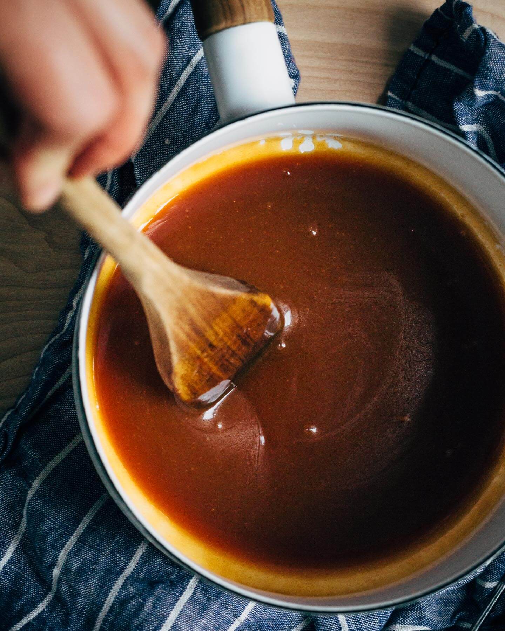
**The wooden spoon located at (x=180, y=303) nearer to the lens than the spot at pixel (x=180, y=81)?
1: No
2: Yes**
2

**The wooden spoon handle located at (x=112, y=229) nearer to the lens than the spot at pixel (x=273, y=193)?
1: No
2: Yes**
2

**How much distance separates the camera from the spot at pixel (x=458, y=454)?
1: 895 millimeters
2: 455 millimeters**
2

